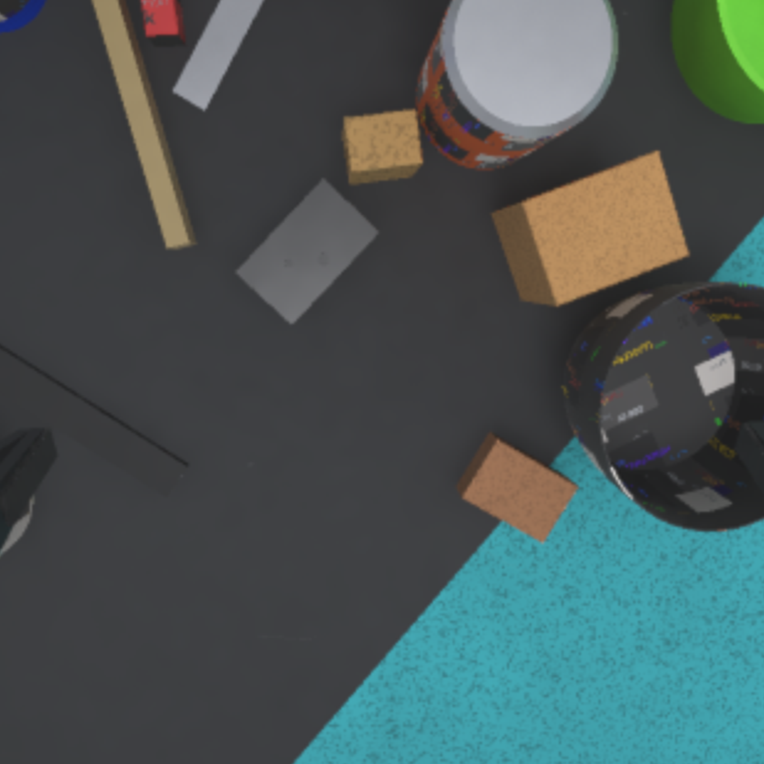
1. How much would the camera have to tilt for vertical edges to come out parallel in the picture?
81°.
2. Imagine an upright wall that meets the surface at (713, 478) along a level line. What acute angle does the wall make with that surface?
7°.
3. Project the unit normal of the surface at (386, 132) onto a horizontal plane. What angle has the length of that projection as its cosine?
90°.
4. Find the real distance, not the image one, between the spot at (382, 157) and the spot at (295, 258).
3.1 inches.
